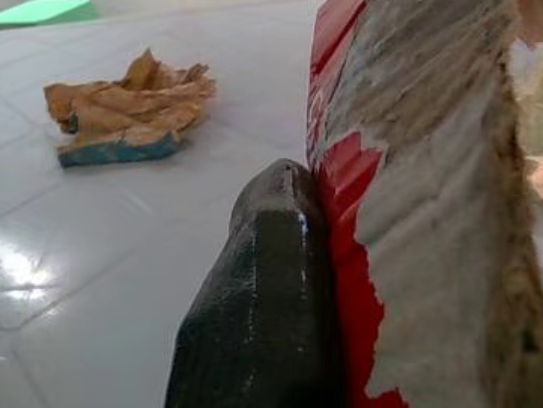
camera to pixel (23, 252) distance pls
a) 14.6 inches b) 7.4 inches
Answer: a
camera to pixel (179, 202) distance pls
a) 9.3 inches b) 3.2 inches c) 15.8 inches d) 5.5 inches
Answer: c
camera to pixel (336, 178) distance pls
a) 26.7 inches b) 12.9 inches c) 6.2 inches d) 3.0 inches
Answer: d
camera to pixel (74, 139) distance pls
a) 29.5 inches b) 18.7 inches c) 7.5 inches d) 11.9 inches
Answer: b
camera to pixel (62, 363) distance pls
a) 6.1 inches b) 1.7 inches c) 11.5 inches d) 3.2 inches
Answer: c
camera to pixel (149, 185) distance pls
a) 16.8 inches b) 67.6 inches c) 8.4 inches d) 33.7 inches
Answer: a
